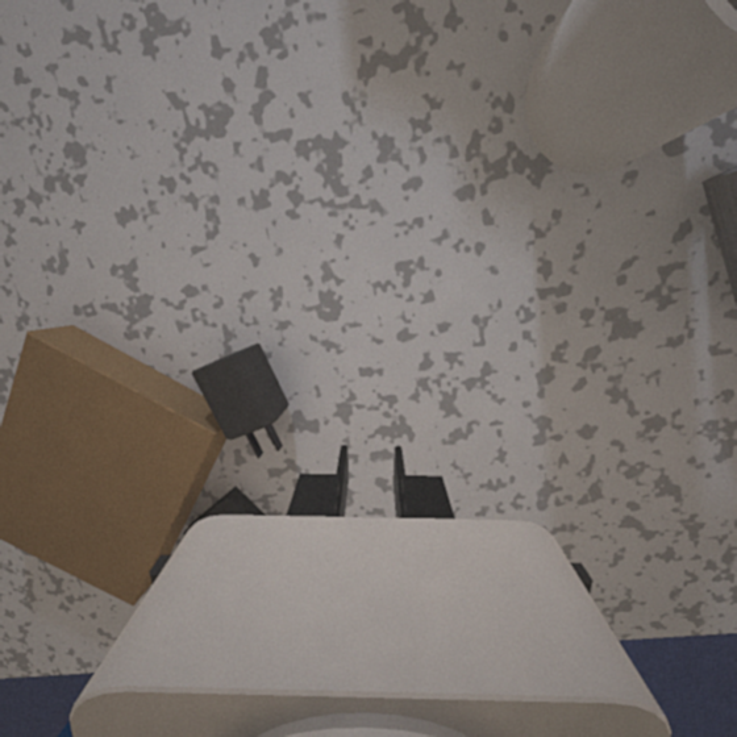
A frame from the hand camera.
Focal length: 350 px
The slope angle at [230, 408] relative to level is 0 degrees.
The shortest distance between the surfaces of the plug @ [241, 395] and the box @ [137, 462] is 0.4 centimeters.
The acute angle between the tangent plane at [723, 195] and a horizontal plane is 90 degrees.
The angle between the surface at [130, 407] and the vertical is 90 degrees.
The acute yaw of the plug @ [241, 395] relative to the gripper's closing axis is 67 degrees.
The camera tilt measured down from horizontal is 75 degrees.
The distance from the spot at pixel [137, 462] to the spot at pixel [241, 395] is 8.1 centimeters.
